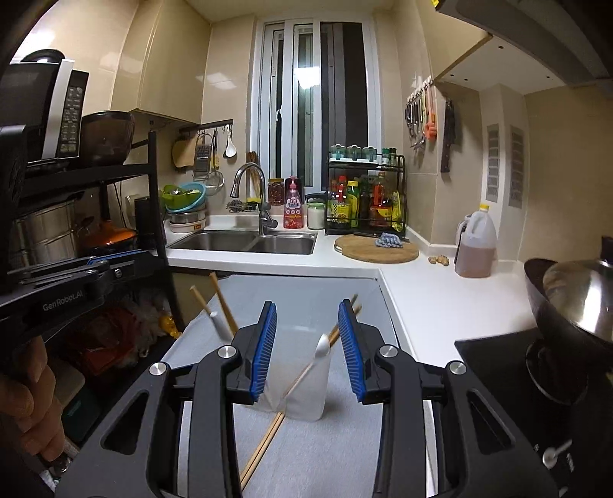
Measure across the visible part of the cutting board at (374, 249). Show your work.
True span ≈ 34.2 cm
Edge pixels: (334, 244), (418, 256)
Span in pixels = √((418 − 334)² + (256 − 244)²) = 85 px
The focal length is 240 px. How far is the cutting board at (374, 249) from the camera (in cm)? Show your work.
Depth = focal length × true span / span in pixels = 240 × 34.2 / 85 = 96.6 cm
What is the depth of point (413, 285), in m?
0.624
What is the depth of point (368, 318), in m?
0.554
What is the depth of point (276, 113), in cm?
127.2
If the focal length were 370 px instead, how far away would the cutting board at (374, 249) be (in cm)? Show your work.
Depth = focal length × true span / span in pixels = 370 × 34.2 / 85 = 148.9 cm
